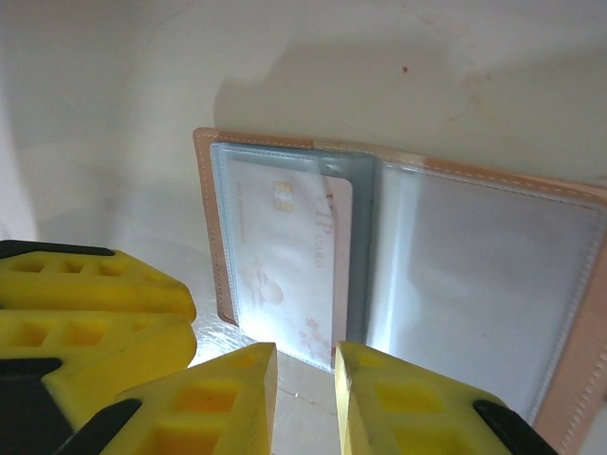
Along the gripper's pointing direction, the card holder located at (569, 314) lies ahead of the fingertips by 1.8 cm.
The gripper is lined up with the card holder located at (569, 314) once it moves 7.8 cm to the right and 0.0 cm up.
